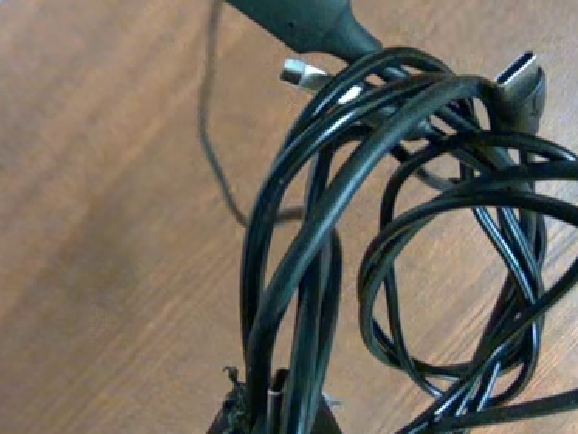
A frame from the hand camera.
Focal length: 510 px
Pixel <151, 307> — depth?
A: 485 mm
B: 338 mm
B
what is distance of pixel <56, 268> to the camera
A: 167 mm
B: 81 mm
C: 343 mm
C
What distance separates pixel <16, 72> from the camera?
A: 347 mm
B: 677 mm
A
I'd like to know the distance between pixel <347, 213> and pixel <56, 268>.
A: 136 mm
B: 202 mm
B
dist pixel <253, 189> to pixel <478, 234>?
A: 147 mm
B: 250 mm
A
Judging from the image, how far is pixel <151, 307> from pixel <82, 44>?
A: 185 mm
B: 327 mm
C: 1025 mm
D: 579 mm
A
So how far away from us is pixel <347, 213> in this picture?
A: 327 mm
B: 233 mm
A
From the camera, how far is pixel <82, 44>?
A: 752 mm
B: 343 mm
B
